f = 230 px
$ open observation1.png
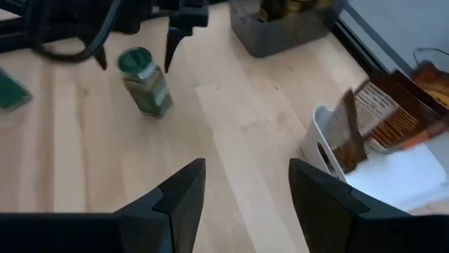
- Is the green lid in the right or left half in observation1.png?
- Left
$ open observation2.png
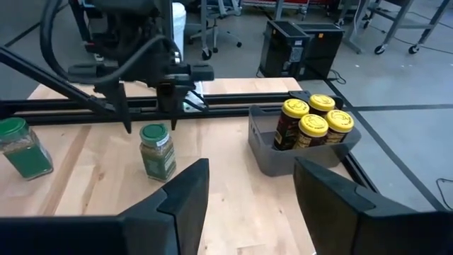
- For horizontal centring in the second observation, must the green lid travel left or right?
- Right
